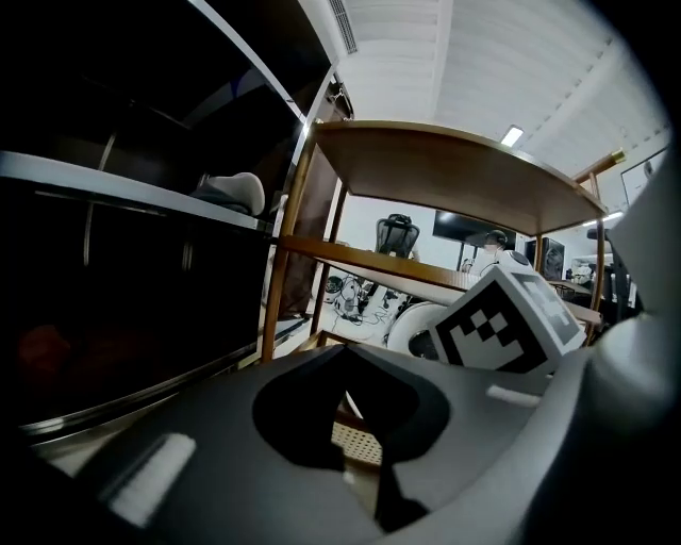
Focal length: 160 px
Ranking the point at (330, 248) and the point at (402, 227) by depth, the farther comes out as the point at (402, 227).
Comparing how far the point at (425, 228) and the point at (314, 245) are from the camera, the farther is the point at (425, 228).
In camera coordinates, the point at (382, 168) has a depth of 309 mm.
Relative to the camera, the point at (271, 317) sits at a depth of 279 mm.
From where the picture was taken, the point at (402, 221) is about 1754 mm away.
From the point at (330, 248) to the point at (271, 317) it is 176 mm.
